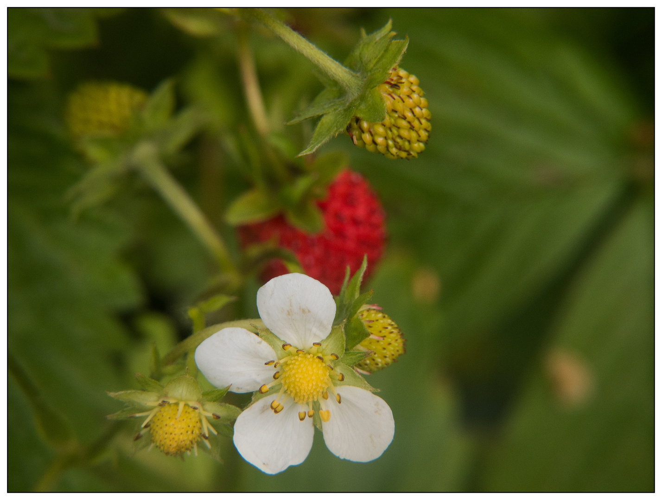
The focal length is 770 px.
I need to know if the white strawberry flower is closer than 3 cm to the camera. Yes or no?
No
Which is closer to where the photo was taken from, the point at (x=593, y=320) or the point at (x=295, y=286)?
point at (x=295, y=286)
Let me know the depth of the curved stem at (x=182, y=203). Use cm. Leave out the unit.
8.2
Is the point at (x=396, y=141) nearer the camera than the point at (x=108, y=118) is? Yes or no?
Yes
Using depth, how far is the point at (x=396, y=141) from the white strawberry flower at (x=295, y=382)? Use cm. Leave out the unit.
2.2
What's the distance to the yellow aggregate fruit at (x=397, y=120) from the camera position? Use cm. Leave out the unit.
6.3
